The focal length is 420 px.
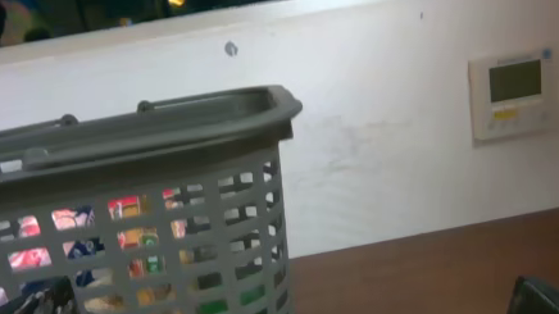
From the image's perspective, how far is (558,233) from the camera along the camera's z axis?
58.9cm

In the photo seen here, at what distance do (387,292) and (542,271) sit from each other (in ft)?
0.647

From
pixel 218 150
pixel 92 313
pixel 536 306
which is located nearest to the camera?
pixel 536 306

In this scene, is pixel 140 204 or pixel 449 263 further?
pixel 449 263

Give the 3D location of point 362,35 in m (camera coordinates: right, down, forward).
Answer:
(0.119, -0.175, 0.587)

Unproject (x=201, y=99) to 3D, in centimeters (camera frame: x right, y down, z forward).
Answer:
(-9.7, -7.3, 52.9)

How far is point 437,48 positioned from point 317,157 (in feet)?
0.783

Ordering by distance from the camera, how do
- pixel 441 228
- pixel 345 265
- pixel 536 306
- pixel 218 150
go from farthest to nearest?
pixel 441 228 → pixel 345 265 → pixel 218 150 → pixel 536 306

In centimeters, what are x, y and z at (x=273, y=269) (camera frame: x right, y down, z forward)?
(-0.4, 8.9, 33.1)

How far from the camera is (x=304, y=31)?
58.3 cm

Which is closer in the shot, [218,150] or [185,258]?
[218,150]

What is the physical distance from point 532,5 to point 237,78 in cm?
44.5

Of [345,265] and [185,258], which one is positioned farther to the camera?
[345,265]

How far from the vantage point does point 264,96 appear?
49.6 cm

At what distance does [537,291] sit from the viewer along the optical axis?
82 millimetres

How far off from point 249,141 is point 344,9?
0.370 metres

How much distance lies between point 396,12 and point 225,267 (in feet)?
1.465

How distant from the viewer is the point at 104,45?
22.88 inches

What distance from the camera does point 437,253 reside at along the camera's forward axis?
599 millimetres

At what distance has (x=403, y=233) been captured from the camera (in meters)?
0.665

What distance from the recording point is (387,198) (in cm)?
64.8

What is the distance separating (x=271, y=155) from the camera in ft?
0.990

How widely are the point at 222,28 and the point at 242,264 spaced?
37.7cm
